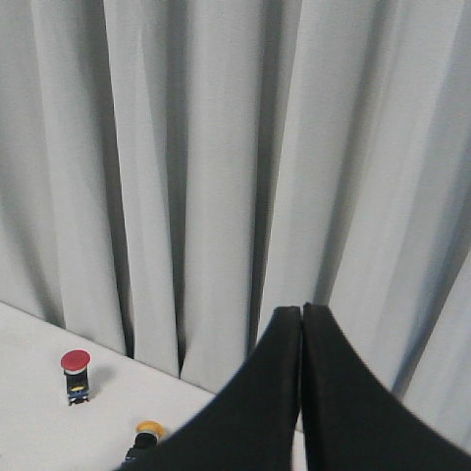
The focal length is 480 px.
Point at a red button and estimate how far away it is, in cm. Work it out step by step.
Pixel: (75, 360)
Edges: (61, 360), (89, 360)
Size in pixels = 89 - 61 = 28 px
True size ~ 3.8 cm
Depth = focal length * true size / size in pixels = 480 * 3.8 / 28 = 65.1 cm
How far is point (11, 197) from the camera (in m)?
0.748
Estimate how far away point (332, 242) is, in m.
0.595
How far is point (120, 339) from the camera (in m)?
0.808
